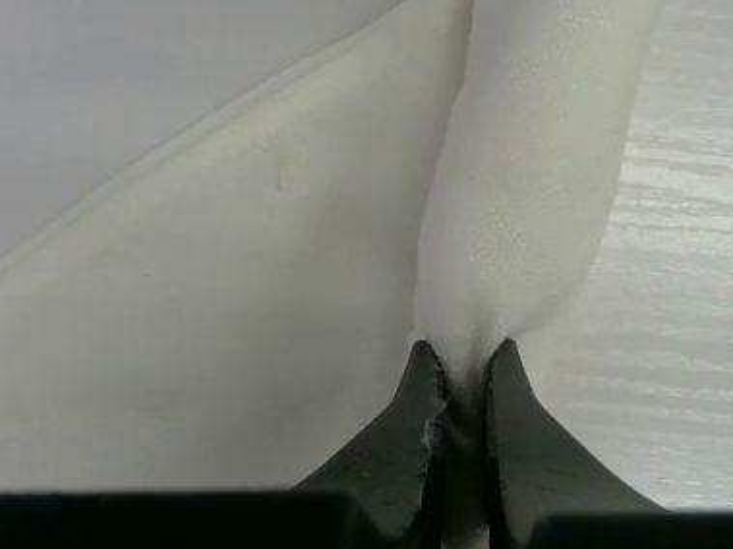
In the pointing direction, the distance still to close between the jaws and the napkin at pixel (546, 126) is 4.4 centimeters.
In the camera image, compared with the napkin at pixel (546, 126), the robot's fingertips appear lower.
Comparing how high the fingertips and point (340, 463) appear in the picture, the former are higher.
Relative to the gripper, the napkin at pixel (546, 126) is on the right.
